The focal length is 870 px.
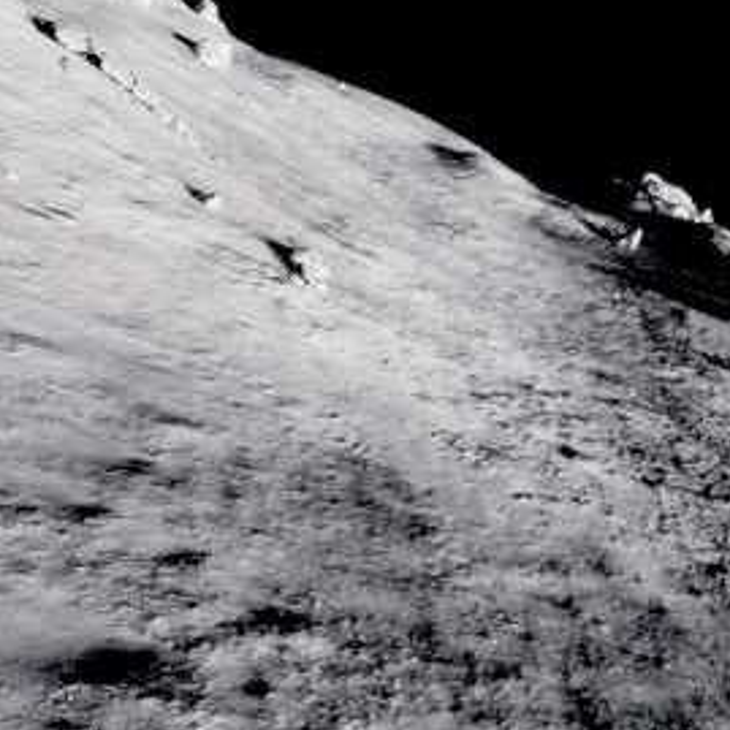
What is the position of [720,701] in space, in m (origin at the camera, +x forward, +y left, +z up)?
(13.38, -5.33, -4.88)

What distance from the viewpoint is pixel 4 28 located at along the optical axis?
26.2 metres

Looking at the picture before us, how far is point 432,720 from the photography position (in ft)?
29.4

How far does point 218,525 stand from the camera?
1091 cm

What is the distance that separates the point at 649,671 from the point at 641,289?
67364mm

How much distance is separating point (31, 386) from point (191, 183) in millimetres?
16242

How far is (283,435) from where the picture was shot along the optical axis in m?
15.5

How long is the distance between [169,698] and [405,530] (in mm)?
7156

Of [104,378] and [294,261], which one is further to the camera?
[294,261]

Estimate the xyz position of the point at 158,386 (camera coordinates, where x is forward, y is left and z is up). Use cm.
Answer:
(1447, 321, -23)

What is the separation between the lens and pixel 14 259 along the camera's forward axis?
1574 centimetres

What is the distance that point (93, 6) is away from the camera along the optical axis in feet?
184

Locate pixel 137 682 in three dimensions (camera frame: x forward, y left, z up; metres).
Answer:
(7.35, 1.69, -2.34)

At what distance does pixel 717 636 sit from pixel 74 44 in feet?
83.8

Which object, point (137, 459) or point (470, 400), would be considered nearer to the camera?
point (137, 459)

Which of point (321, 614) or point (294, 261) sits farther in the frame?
point (294, 261)

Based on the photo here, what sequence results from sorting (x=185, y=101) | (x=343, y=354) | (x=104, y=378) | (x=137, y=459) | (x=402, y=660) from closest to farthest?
(x=402, y=660)
(x=137, y=459)
(x=104, y=378)
(x=343, y=354)
(x=185, y=101)

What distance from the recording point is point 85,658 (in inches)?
289

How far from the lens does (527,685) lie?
1085 centimetres

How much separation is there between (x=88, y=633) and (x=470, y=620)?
5.80m

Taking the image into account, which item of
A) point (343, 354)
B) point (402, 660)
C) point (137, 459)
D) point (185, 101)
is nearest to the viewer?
point (402, 660)

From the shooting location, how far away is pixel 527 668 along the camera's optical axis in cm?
1133

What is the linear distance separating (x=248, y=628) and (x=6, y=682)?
8.84ft
